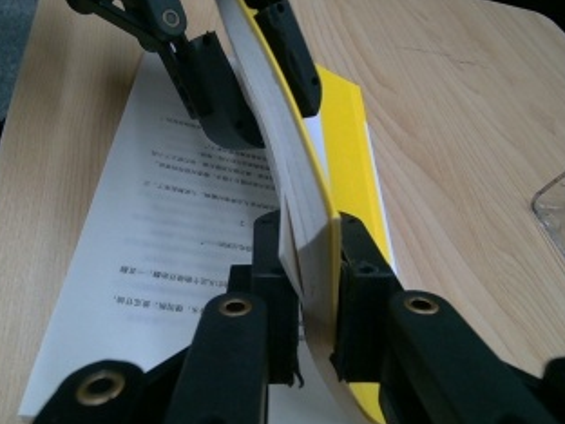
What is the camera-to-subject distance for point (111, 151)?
0.662ft

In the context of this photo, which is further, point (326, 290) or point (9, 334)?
point (9, 334)

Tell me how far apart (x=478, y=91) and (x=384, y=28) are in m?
0.107

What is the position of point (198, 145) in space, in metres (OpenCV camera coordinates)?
(-0.048, -0.037, 0.221)

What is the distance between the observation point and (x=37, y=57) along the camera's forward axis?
22.4cm

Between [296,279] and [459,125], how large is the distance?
0.935 ft

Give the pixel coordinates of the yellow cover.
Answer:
(354,158)

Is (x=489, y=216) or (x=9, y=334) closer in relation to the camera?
(x=9, y=334)

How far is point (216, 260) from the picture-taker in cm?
18.3

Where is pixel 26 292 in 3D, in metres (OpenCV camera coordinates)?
(-0.100, 0.031, 0.150)

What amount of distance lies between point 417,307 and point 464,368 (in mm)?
16

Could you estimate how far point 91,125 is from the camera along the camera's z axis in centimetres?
20.7

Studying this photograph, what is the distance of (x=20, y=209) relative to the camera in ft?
0.554

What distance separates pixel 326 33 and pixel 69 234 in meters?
0.272

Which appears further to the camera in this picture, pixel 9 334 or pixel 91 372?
pixel 9 334

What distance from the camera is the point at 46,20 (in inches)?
9.61

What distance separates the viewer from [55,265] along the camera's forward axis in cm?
16.0

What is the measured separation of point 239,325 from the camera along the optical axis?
0.065 meters
